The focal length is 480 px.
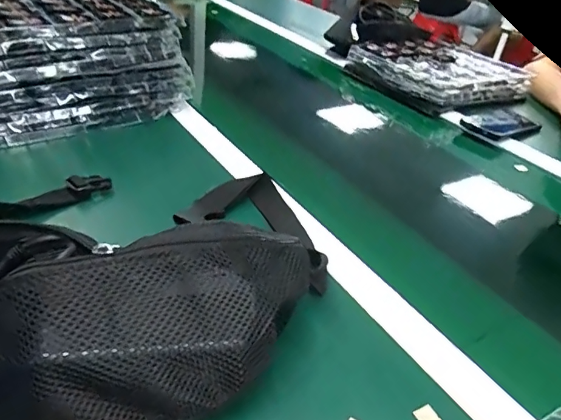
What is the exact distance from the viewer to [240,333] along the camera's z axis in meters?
0.32

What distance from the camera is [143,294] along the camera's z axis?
0.30 m

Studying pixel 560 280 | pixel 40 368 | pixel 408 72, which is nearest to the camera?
pixel 40 368

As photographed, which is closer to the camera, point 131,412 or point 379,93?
point 131,412

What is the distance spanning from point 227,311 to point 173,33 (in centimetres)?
50.7

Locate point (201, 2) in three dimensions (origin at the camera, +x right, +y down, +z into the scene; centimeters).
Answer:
(-25.6, -67.0, 156.4)

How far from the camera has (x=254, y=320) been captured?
323 mm

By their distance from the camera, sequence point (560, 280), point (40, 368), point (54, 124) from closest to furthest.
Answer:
point (40, 368) < point (54, 124) < point (560, 280)

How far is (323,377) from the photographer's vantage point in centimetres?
36.2

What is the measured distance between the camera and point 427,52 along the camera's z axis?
1.01m

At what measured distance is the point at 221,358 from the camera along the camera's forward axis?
311 mm

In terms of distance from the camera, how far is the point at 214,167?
64.0 centimetres

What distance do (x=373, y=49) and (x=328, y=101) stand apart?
146.2 cm

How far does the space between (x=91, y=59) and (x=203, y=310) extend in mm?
457

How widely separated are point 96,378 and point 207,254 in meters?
0.10

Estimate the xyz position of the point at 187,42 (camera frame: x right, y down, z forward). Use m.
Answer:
(-0.314, -0.569, 1.642)

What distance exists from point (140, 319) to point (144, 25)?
49.9 cm

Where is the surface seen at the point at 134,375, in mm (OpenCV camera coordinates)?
(-87, 98, 288)

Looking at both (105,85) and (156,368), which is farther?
(105,85)

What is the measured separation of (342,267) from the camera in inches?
20.00

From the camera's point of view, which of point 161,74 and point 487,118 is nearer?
point 161,74

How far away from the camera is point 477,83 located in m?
0.89

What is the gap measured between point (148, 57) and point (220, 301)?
47.8cm
